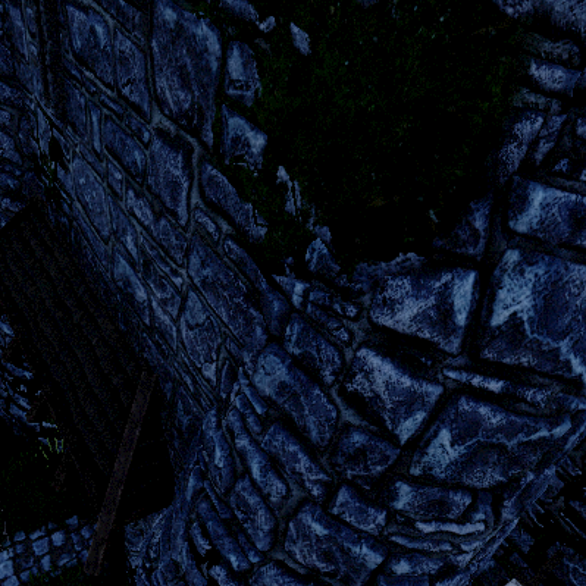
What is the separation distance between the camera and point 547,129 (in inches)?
84.8

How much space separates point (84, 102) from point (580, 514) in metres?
7.28

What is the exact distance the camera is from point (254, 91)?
3.09 metres

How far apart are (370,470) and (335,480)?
1.20ft

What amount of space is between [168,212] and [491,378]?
10.6ft

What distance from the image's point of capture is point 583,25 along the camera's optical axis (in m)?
1.92

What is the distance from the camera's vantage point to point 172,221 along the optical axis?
4.43 metres

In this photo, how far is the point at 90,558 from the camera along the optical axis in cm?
479

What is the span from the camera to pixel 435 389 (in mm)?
2359

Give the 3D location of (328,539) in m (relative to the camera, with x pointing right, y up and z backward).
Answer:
(0.25, -1.75, -3.11)

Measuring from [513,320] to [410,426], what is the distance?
78 centimetres

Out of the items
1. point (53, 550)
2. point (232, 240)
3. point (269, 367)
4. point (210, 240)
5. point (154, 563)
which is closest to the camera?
point (269, 367)

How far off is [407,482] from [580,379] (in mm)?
1107

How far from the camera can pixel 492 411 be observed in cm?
234

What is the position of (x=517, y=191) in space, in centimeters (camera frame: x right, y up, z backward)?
(104, 45, -219)

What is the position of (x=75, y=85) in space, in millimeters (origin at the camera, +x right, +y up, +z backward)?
(-2391, 2238, -5787)

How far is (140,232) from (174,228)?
2.85ft

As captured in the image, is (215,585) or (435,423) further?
(215,585)

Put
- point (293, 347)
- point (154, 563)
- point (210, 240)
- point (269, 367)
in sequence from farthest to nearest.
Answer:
point (154, 563), point (210, 240), point (269, 367), point (293, 347)

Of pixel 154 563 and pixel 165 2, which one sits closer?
pixel 165 2

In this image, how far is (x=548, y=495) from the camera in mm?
5233

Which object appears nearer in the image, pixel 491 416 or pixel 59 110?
pixel 491 416

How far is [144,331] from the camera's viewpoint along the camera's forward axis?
569 centimetres
